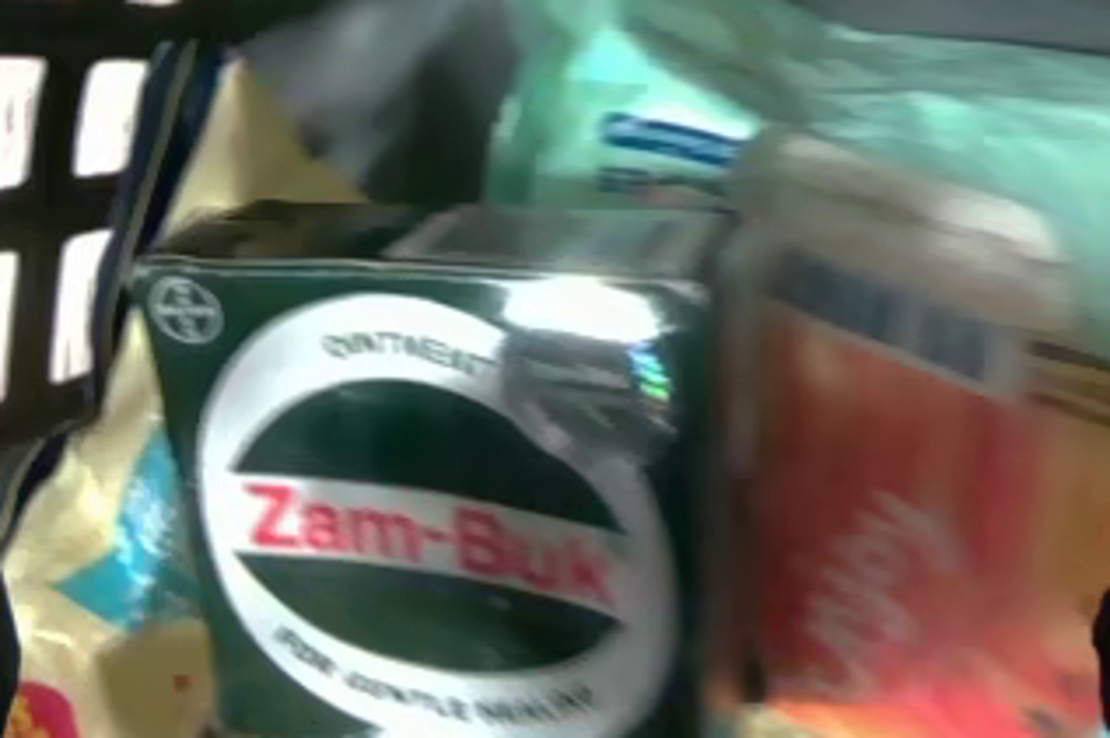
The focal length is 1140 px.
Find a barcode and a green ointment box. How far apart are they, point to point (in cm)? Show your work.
Barcode: at (950, 341), depth ≈ 12.8 cm
Green ointment box: at (439, 365), depth ≈ 11.5 cm
Difference in the image plane ≈ 5.6 cm
Depth difference = 12.8 - 11.5 = 1.3 cm
Straight-line distance = √(difference in the image plane² + depth difference²) = √(5.6² + 1.3²) = 5.7 cm
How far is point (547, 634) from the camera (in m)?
0.119
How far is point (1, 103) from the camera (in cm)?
15.6
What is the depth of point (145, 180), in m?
0.157
